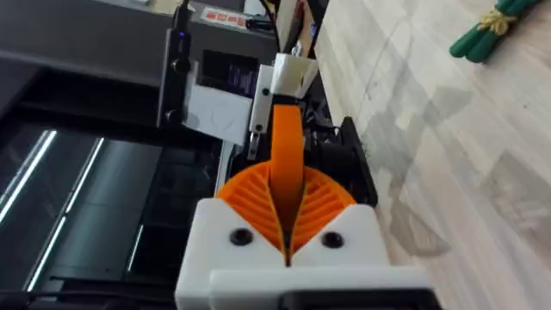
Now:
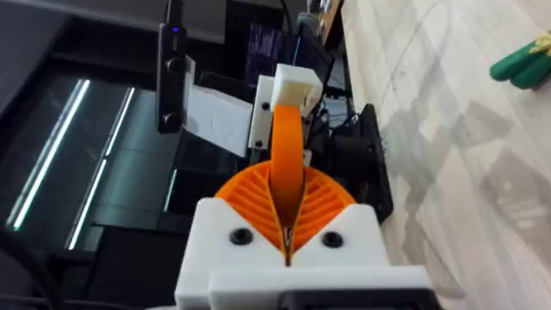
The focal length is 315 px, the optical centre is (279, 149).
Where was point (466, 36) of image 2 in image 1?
[426, 41]
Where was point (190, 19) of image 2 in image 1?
hidden
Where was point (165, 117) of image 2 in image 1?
[167, 114]
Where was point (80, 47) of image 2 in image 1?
[50, 96]
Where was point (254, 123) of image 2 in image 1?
[254, 109]
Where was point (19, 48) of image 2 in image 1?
out of view
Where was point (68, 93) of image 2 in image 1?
[33, 142]
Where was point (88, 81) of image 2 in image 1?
[54, 132]
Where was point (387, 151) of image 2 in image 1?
[368, 152]
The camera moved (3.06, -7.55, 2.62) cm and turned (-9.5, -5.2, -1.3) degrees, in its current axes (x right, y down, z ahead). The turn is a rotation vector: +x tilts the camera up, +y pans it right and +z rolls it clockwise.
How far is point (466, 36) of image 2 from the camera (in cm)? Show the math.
Same point in image 1: (426, 41)
Lens distortion: small
With the camera's turn undone = (426, 41) rotated by (9.5, 5.2, 1.3) degrees = (479, -25)
Disparity in y = -25 - 36 = -61 px
Pixels from centre = -25 - 149 = -174 px
Depth = (focal length * move down - pixels from centre * move ahead) / disparity = (315 * (-7.55) - (-174) * 2.62) / (-61) = (-2378.25 - (-455.88)) / (-61) = -1922.37 / (-61) = 31.5 cm
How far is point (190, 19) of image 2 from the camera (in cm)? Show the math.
Same point in image 1: hidden, so can't triangulate
Depth by eye ~ 327.4 cm
